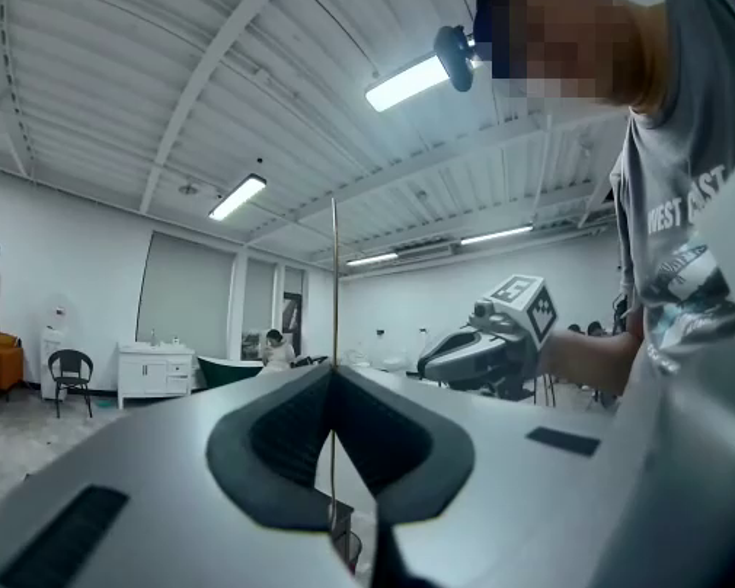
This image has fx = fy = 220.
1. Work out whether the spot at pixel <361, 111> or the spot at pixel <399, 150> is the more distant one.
the spot at pixel <399, 150>
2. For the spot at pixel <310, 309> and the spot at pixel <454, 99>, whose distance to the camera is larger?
the spot at pixel <310, 309>
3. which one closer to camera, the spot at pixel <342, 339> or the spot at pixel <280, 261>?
the spot at pixel <280, 261>
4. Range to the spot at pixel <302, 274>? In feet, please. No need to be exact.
around 17 ft
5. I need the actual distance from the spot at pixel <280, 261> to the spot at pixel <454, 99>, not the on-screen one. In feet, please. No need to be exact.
around 14 ft
